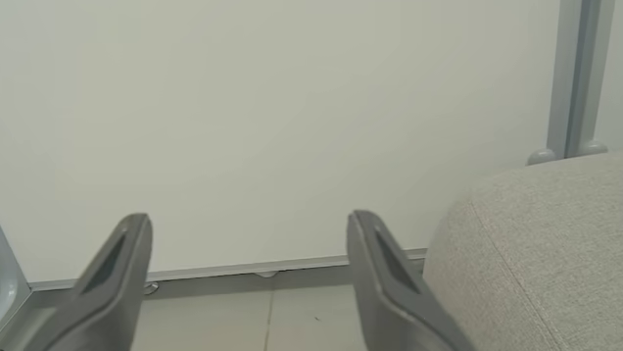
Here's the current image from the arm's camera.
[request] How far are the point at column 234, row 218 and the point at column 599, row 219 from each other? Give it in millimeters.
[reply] Close to 569 mm.
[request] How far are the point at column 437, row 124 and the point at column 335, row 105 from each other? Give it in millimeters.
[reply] Close to 161 mm.
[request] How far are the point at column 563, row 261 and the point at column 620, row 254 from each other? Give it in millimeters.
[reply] Close to 35 mm.
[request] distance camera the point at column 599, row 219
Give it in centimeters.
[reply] The point at column 599, row 219 sits about 40.3 cm away.
